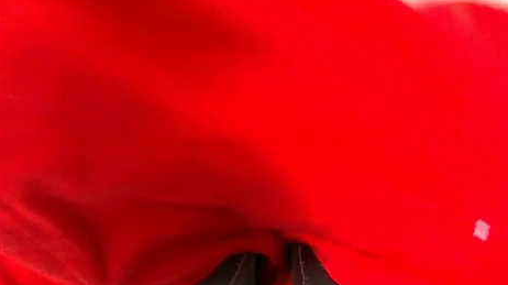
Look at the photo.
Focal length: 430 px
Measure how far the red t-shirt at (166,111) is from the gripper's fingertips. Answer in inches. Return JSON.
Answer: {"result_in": 2.3}
